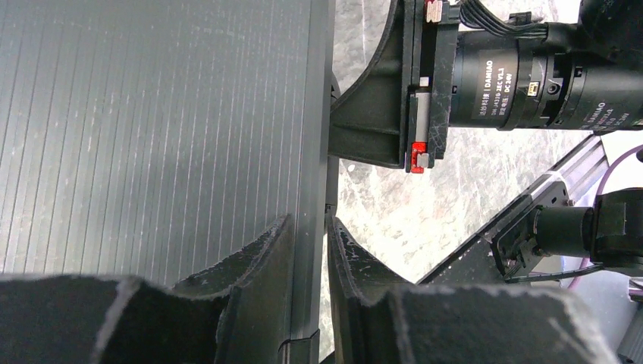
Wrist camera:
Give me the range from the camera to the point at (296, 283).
Approximately 15.3 cm.

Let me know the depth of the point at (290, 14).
Approximately 16.0 cm.

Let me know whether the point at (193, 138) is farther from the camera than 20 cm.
Nope.

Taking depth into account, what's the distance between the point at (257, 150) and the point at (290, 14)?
Approximately 7.0 cm.

